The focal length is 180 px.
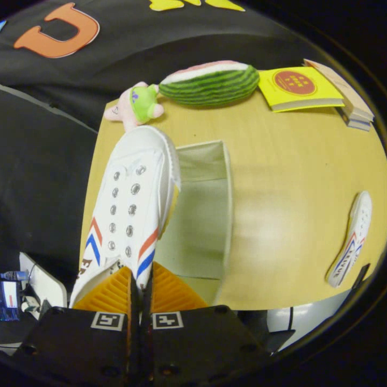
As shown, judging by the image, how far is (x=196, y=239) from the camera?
381 mm

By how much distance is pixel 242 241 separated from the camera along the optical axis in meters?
0.356

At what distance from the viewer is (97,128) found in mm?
867

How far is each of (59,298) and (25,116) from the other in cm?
100.7

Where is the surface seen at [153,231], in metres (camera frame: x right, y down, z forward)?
(-0.026, 0.030, 0.116)

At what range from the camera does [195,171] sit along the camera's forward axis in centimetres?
35.5

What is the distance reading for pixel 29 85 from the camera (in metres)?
0.382

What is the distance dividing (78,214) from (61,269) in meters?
0.460

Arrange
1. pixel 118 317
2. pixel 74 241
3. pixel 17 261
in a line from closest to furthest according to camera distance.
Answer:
pixel 118 317, pixel 17 261, pixel 74 241

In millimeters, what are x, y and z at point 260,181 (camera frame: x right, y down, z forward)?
(154, -30, 380)

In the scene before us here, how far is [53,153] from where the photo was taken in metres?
0.663

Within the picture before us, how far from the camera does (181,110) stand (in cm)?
49.7

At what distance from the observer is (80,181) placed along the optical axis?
2.821ft

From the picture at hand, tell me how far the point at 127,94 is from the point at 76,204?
2.653 feet

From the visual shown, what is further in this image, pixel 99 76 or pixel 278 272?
pixel 99 76

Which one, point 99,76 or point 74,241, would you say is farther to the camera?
point 74,241

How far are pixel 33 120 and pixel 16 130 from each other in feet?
0.350
